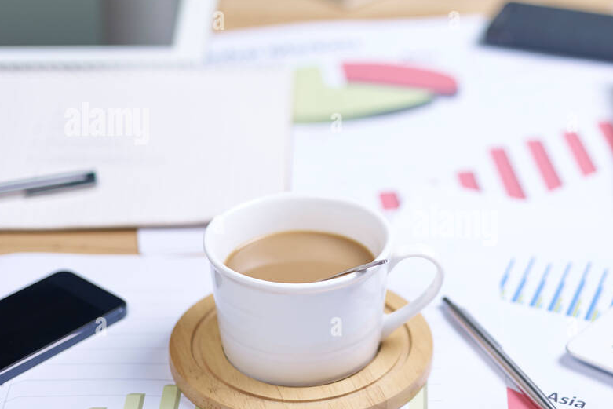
Which sits further from the lens, the point at x=300, y=120 or the white coffee cup seen at x=305, y=309? Reply in plain English.
My answer is the point at x=300, y=120.
Is the round wooden coaster seen at x=297, y=402 at a shallower depth than the black smartphone seen at x=571, y=32?
yes
What is the distance between the camera and the point at x=524, y=131? Reply in plain English.
The point at x=524, y=131 sits about 96.7cm away.
What distance separates the point at x=445, y=170 from the camera? Reply in plain English.
Depth: 92.8cm.
